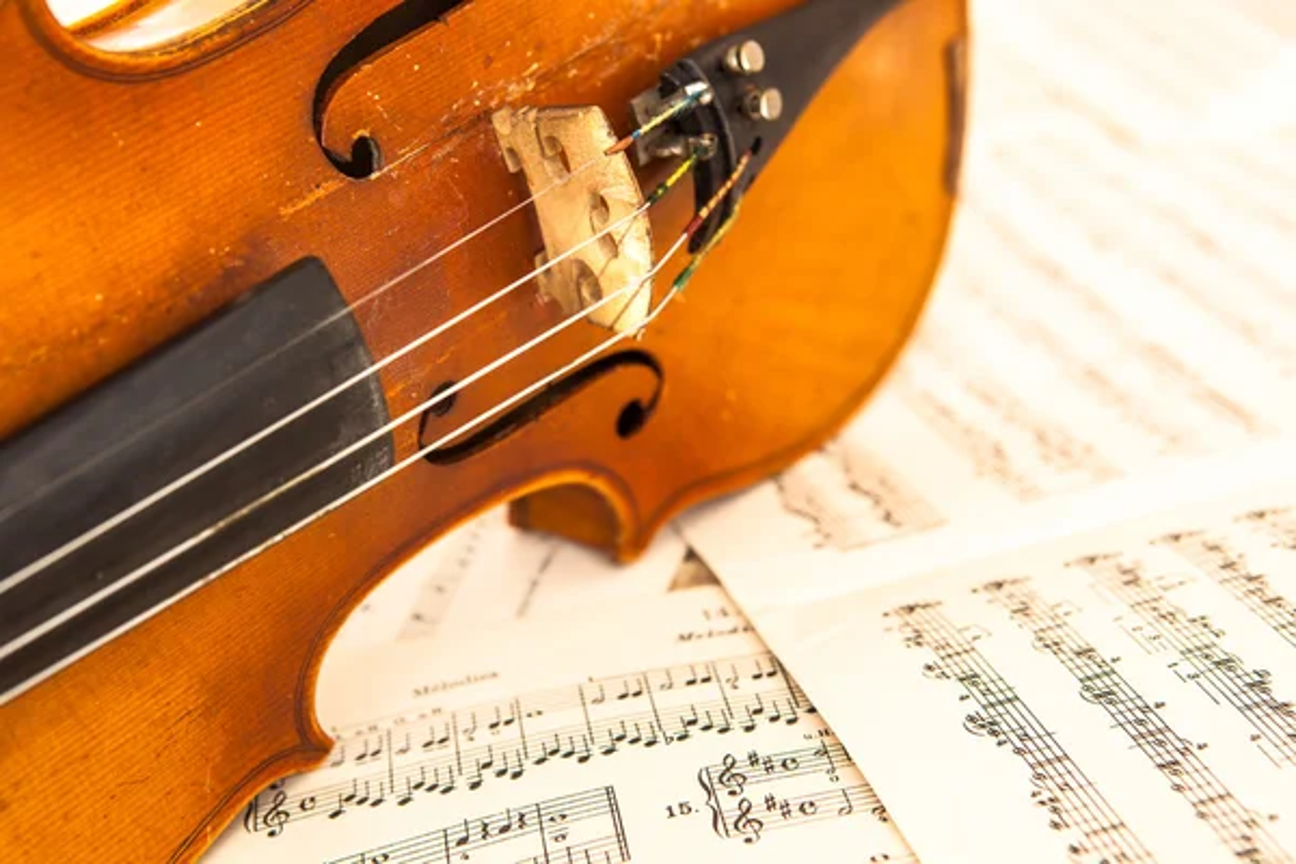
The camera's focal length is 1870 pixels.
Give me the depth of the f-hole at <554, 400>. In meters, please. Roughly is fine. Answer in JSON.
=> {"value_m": 0.41}
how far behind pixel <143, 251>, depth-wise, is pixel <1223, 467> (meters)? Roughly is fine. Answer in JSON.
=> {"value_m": 0.12}
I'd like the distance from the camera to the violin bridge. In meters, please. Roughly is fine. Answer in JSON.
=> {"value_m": 0.38}
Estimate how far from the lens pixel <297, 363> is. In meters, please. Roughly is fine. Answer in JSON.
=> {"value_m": 0.35}
